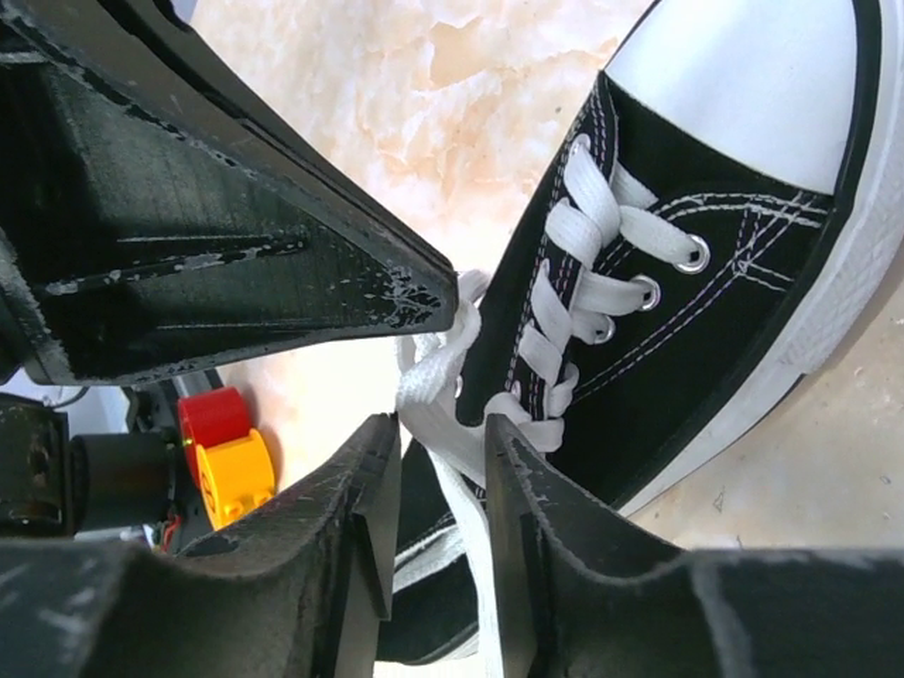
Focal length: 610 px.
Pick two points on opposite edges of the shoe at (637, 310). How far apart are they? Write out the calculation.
Real size ≈ 8.5 cm
Endpoints: (520, 226), (773, 407)
Size in the image = √((773 - 520)² + (407 - 226)²) = 311 px
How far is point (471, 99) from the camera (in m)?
0.250
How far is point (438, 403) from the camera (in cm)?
14.8
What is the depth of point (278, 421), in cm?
34.6
